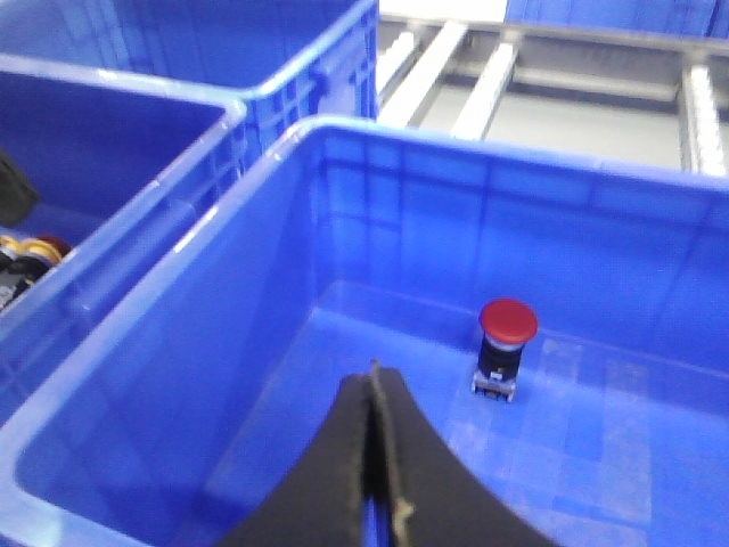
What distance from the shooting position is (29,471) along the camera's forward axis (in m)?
0.218

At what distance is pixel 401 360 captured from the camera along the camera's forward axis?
43.1cm

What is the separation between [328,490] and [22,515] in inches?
6.81

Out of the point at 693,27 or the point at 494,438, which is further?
the point at 693,27

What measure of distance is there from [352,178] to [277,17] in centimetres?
36.9

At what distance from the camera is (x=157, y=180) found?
1.130 ft

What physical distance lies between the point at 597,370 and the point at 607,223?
0.116m

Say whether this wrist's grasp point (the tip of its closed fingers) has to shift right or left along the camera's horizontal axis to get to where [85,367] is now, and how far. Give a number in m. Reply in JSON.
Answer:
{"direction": "left", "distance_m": 0.124}

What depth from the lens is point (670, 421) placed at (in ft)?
1.260

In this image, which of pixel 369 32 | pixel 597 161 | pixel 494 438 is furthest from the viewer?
pixel 369 32

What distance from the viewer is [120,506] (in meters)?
0.279

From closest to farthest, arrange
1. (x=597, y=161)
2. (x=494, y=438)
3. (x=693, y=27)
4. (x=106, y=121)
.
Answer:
1. (x=597, y=161)
2. (x=494, y=438)
3. (x=106, y=121)
4. (x=693, y=27)

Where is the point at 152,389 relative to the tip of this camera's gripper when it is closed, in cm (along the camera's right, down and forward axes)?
(-11.1, 3.3, 16.8)

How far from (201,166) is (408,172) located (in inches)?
5.63

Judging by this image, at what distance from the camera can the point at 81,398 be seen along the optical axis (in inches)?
9.46

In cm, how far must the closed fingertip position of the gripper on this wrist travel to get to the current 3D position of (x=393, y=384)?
1.4

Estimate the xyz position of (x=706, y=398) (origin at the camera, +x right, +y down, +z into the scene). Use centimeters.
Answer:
(23.7, 9.5, 39.5)

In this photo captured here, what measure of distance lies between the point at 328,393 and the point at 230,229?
15.2 centimetres

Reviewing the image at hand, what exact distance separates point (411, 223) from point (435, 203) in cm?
2.9

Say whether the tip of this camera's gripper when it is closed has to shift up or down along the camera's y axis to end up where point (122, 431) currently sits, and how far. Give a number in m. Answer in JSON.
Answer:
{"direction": "down", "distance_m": 0.049}

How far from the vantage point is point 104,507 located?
26.8 centimetres

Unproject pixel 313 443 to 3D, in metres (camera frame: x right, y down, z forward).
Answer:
(-0.009, 0.028, 0.087)

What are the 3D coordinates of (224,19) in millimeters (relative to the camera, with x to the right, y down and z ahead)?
(-184, -310, 720)

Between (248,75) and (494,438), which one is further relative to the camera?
(248,75)

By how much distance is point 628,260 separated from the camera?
1.243 ft

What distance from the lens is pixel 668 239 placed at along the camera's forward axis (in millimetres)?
360

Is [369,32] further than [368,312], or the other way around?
[369,32]
